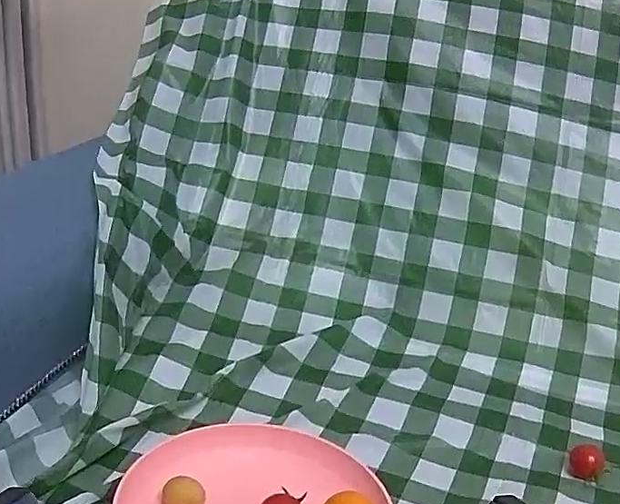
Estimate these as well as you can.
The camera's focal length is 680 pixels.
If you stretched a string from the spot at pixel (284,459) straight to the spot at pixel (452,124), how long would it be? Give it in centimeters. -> They're about 43.6 cm apart.
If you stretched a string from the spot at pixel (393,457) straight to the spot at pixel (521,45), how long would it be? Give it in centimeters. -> They're about 49.7 cm apart.
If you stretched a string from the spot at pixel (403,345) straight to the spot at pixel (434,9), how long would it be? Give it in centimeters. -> They're about 40.1 cm apart.
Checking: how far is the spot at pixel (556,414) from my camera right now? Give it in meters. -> 0.611 m, roughly.
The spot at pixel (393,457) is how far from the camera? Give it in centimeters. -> About 55.2 cm.
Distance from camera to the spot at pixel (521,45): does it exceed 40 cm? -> Yes
